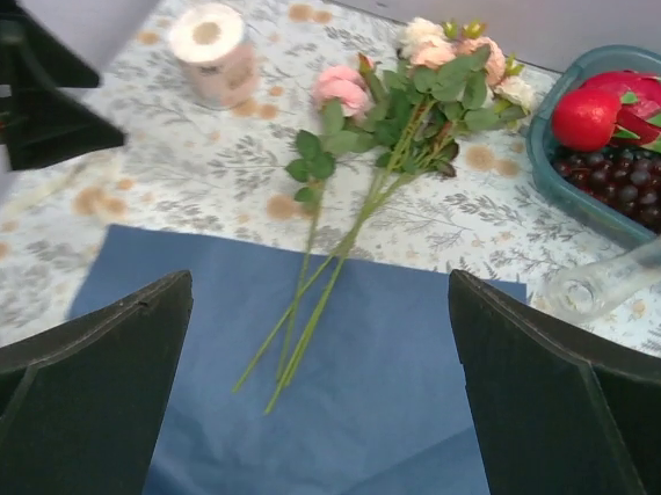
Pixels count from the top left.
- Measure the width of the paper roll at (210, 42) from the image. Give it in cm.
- Maybe 9.8 cm.
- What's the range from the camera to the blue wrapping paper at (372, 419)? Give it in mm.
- 525 mm from the camera.
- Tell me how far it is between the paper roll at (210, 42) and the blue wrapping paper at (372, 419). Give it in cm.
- Somewhere around 52.6 cm.
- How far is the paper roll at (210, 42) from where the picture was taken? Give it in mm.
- Roughly 617 mm.
